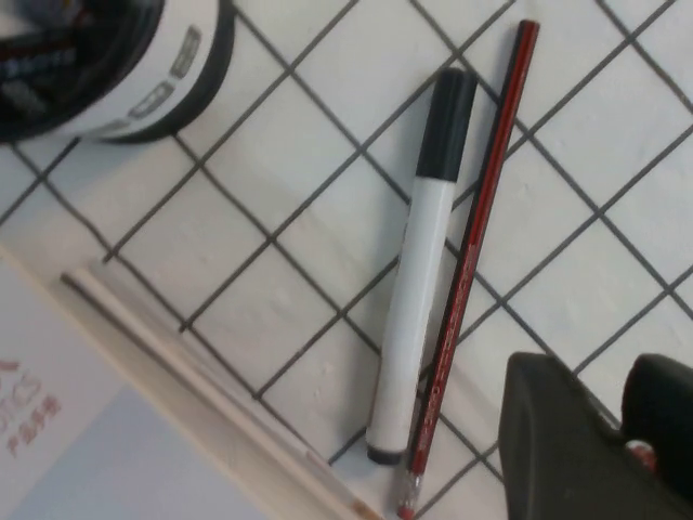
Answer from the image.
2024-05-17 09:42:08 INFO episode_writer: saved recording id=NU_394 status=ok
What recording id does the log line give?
NU_394
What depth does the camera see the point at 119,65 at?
around 16.9 cm
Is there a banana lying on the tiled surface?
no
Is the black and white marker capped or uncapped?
capped
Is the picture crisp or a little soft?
a little soft
